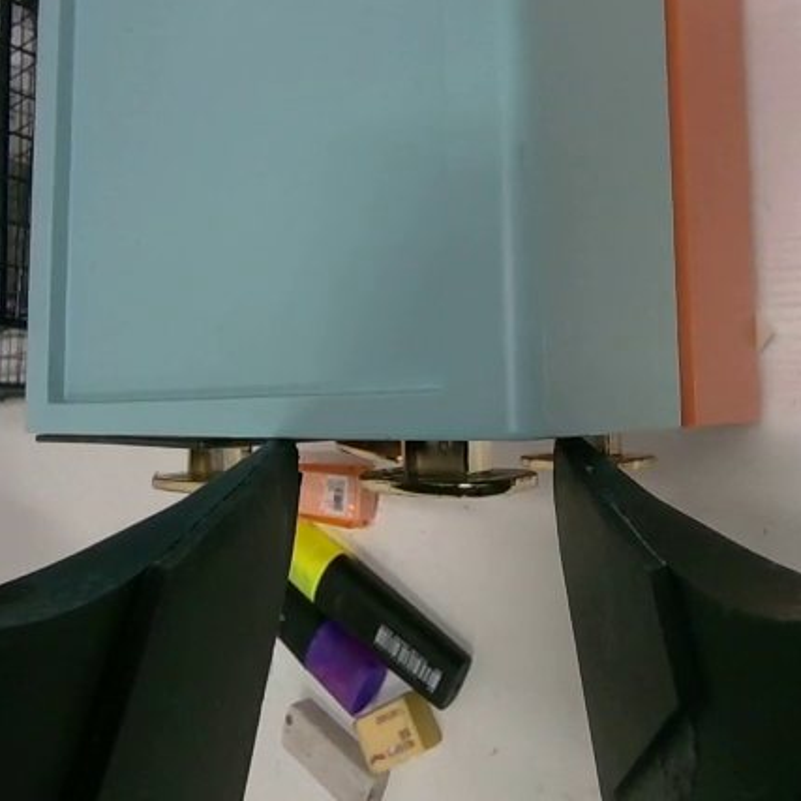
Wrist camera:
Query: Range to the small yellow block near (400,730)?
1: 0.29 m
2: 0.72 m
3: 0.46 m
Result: 1
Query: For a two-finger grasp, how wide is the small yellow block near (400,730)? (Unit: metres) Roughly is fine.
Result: 0.02 m
